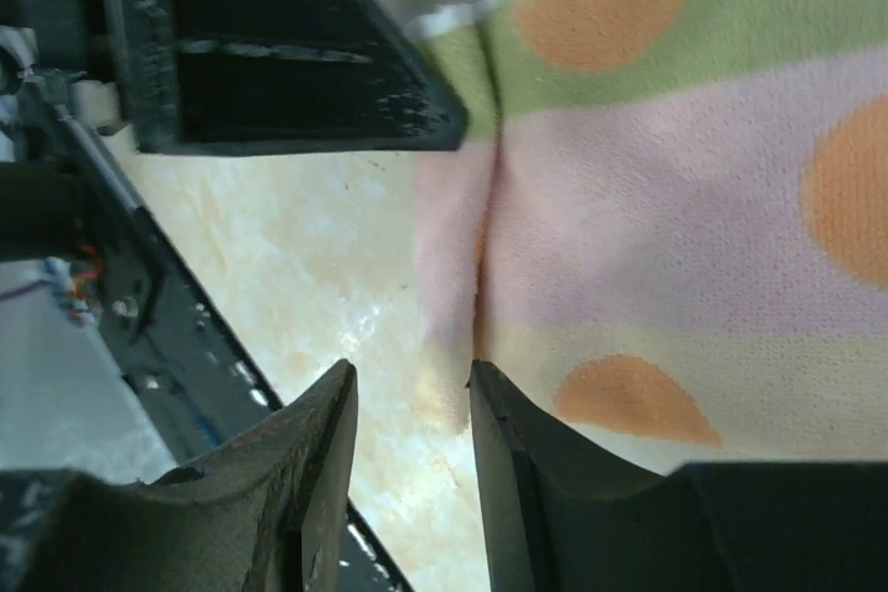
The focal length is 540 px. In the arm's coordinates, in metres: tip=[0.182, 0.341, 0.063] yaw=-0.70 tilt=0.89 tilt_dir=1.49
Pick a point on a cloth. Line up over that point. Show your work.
Cloth: at (690, 204)
Going straight down, the gripper lands at: (488, 339)
Gap right in the picture ≈ 0.060 m
Gap up in the picture ≈ 0.047 m
Picture right, in the arm's axes = (cos(yaw), sin(yaw)) = (cos(-0.70), sin(-0.70)) = (0.765, -0.644)
Picture up, in the arm's axes = (-sin(yaw), cos(yaw)) = (0.644, 0.765)
Move = gap right · picture right + gap up · picture up = 0.060 · (0.765, -0.644) + 0.047 · (0.644, 0.765) = (0.076, -0.003) m
Target = tip + move = (0.182, 0.341) + (0.076, -0.003) = (0.258, 0.338) m
Length of the move = √(0.076² + (-0.003)²) = 0.076 m
Lined up before moving (within 0.02 m)? 0.076 ≥ 0.02, so no
